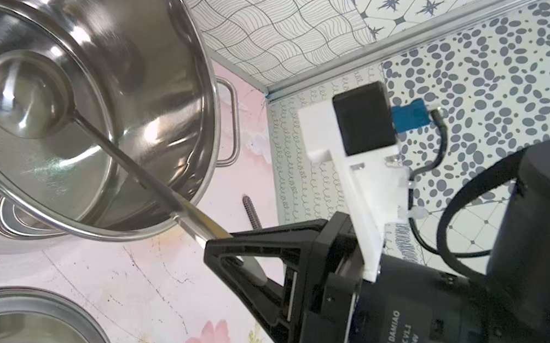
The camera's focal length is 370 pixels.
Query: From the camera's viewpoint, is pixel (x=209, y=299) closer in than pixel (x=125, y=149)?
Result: no
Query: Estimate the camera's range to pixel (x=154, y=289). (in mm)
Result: Pixel (x=154, y=289) sits about 474 mm away.
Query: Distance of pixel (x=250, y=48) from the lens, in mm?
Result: About 764 mm from the camera.
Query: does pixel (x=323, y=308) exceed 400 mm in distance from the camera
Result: no
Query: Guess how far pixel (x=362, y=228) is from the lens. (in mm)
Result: That's 192 mm.
